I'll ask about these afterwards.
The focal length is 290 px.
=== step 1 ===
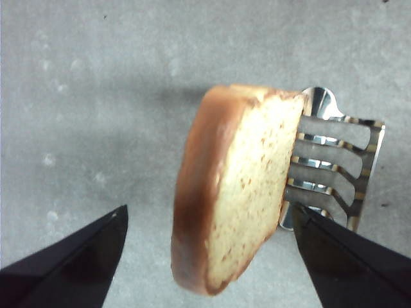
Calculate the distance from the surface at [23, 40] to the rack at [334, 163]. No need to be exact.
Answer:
Estimated: 35 centimeters.
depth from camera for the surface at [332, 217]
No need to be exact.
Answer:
It's roughly 24 centimeters from the lens.
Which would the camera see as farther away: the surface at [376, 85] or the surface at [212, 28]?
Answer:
The surface at [212, 28], I'd say.
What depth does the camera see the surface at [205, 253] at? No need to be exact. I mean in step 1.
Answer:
The surface at [205, 253] sits about 12 centimeters away.
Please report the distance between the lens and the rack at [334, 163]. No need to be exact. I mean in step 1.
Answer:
The depth is 23 centimeters.
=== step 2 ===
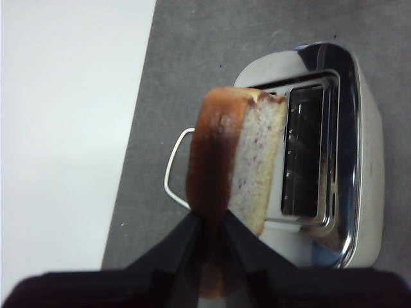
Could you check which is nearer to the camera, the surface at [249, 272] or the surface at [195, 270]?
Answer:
Going with the surface at [249, 272].
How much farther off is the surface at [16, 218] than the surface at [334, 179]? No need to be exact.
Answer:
Depth difference is 32 centimeters.
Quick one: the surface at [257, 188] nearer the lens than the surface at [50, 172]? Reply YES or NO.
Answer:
YES.
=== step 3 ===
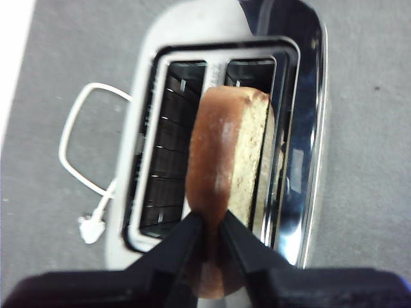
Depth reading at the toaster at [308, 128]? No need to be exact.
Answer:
Somewhere near 18 centimeters.
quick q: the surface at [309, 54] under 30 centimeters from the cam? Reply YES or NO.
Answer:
YES.
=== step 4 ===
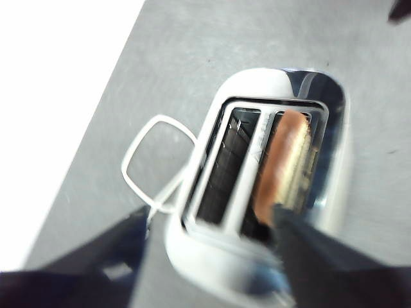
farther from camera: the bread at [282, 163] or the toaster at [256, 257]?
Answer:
I'd go with the bread.
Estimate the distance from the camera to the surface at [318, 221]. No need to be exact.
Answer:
25 centimeters.
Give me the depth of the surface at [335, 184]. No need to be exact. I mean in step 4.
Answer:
Somewhere near 27 centimeters.
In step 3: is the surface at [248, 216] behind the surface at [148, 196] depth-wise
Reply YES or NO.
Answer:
NO.
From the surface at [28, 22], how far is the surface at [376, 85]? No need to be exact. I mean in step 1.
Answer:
Roughly 35 centimeters in a straight line.
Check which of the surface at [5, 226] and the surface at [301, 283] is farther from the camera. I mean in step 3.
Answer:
I'd go with the surface at [5, 226].
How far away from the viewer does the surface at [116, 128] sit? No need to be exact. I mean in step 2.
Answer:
Roughly 78 centimeters from the viewpoint.
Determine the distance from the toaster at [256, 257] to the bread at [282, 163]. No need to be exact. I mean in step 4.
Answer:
Around 17 centimeters.
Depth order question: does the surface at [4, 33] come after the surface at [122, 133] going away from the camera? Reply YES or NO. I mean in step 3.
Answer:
YES.
